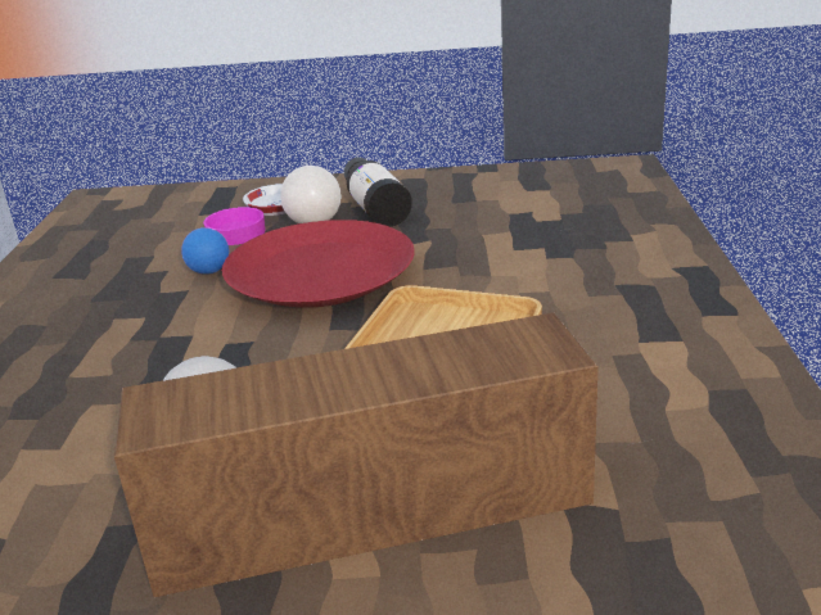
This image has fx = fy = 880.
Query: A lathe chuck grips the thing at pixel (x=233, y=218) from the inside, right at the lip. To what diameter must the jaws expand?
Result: 5.2 cm
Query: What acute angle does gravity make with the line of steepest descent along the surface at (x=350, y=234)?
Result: 55 degrees
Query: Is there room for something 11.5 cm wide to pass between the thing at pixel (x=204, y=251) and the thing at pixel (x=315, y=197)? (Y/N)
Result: N
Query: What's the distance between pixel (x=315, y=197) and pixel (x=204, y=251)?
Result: 12.2 cm
